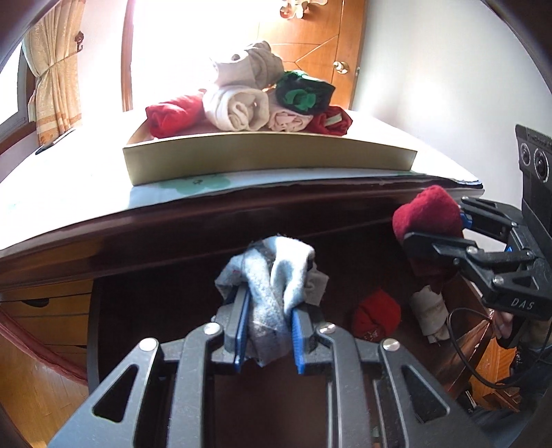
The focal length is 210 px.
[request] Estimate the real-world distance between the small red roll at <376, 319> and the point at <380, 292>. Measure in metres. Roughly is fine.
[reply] It's about 0.05 metres.
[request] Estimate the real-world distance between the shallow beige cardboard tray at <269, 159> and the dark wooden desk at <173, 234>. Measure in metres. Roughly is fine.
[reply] It's about 0.08 metres.
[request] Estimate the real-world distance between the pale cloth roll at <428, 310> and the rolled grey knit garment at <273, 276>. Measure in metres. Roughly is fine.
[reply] It's about 0.27 metres.
